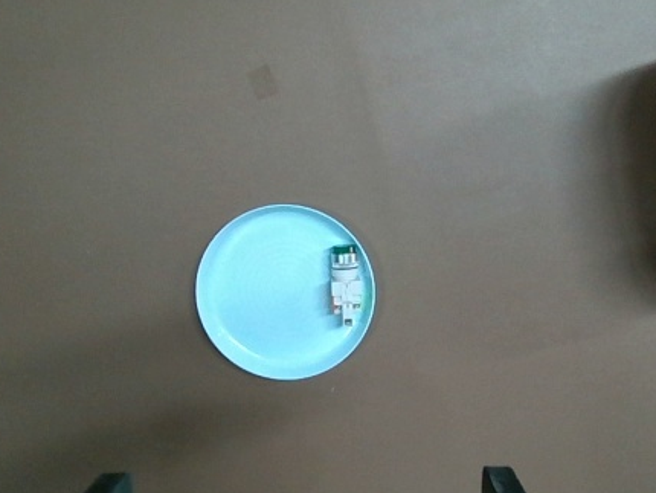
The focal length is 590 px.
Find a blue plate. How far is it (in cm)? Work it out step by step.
Position in the image: (270, 321)
Edges: (196, 292), (374, 292)
Apparent span = 374 − 196 = 178 px
Actual span ≈ 18.5 cm
Depth = focal length × actual span / apparent span = 590 × 18.5 / 178 = 61.3 cm
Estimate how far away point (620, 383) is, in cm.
64.4
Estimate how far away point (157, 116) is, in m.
0.596
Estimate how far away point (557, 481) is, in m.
0.660
